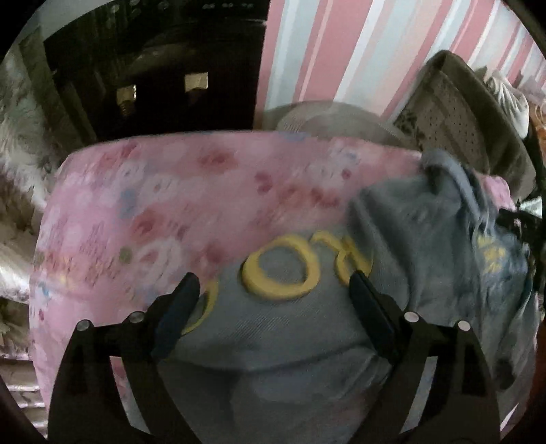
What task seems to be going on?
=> Handling or folding a garment
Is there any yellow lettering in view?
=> Yes, there is yellow lettering on the dark blue-grey fabric.
What depth does the camera see the pink floral cover at (153, 212) at? Give it in millimetres.
=> Estimated at 156 mm.
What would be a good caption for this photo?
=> A dark blue-grey garment with yellow lettering lies on a pink floral cover in front of a gripper.
